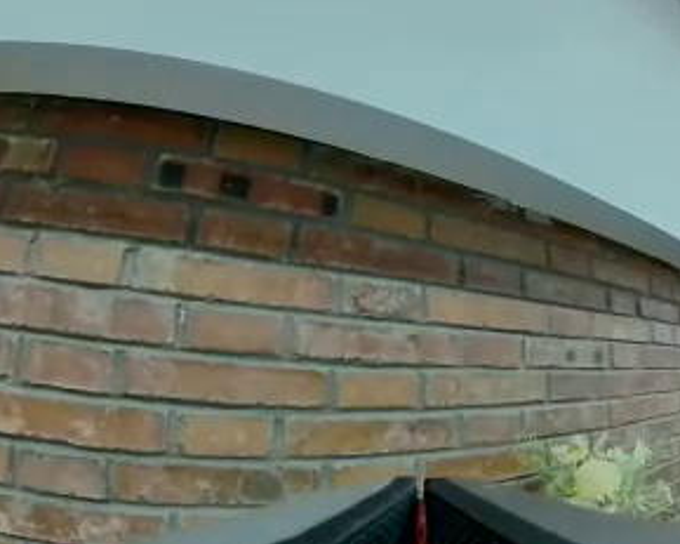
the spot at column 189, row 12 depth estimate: 12.2in
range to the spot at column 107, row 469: 13.2in
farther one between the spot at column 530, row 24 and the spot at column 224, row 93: the spot at column 530, row 24
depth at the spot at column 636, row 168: 18.3in
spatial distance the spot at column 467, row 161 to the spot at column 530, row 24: 11.1in
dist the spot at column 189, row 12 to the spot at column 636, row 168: 26.1in
